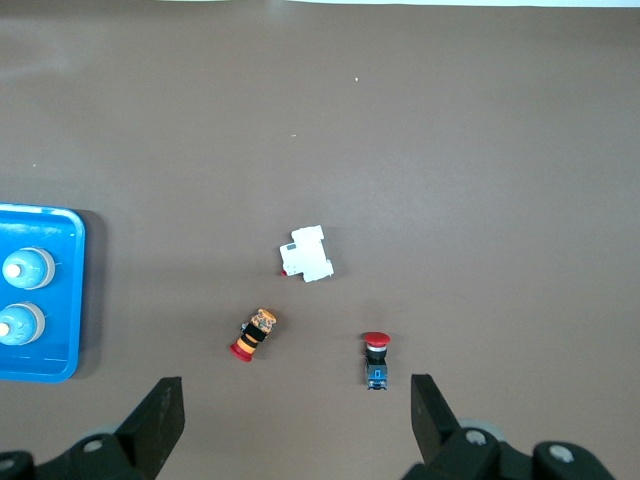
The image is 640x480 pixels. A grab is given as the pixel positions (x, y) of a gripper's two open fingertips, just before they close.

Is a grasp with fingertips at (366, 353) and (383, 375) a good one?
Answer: No

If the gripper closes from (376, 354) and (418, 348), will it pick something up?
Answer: No

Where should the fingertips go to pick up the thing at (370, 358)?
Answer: [[359, 358], [391, 358]]

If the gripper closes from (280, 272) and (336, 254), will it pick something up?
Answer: Yes

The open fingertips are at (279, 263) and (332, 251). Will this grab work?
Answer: Yes

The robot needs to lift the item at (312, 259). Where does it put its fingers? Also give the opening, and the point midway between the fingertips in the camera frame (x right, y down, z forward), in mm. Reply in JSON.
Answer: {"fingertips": [[277, 262], [331, 247]], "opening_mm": 84, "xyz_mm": [-27, 20, 586]}

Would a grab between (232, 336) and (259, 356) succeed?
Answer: Yes

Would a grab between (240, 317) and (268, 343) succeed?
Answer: Yes

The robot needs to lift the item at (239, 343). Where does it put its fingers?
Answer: [[238, 320], [271, 341]]

